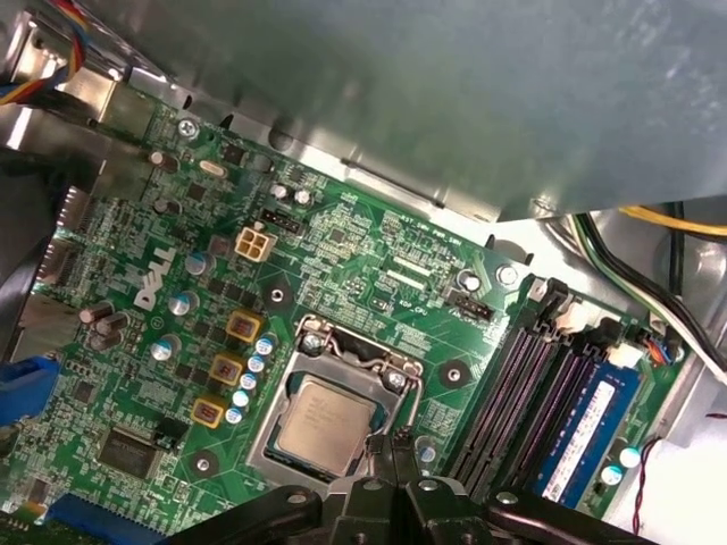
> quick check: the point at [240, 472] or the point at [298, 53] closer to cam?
The point at [298, 53]
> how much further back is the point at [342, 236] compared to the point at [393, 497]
Around 7.4cm
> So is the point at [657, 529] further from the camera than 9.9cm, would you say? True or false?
True
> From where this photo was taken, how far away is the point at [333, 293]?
Around 17.5cm
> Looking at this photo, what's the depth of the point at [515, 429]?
Around 17.5cm
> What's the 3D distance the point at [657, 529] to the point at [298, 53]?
Around 23.1cm
